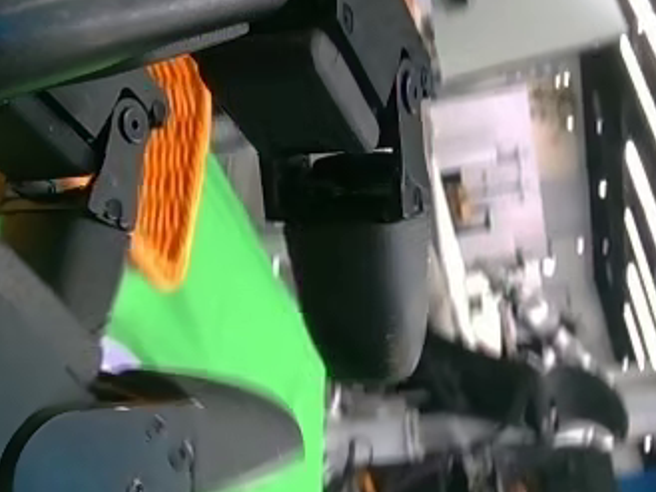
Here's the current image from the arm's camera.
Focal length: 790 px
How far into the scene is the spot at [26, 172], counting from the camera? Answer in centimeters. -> Around 14 centimeters.
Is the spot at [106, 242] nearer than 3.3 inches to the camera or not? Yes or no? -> No.
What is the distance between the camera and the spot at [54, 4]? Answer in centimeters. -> Around 6 centimeters.
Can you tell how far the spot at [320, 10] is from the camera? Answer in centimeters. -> Around 11 centimeters.
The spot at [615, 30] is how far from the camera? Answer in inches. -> Around 55 inches.
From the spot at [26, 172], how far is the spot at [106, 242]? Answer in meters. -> Around 0.02 meters.
